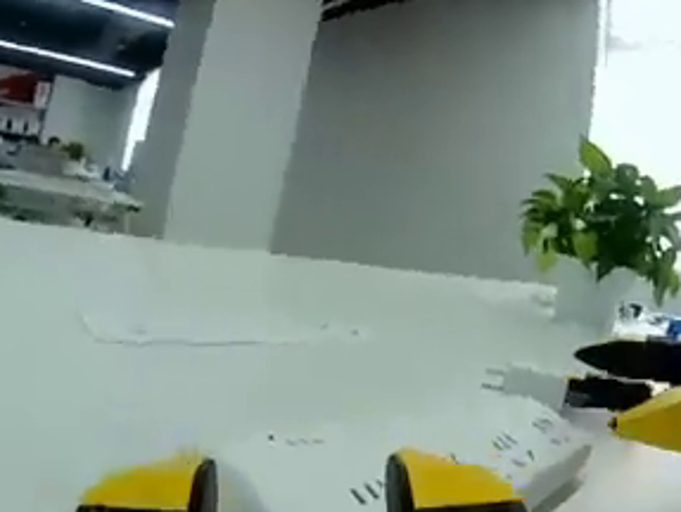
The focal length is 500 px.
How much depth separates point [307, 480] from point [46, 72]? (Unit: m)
4.39 m more distance.
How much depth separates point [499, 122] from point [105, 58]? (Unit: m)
2.04 m more distance.
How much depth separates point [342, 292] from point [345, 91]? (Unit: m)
2.99 m more distance.
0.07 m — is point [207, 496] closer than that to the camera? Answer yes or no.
No
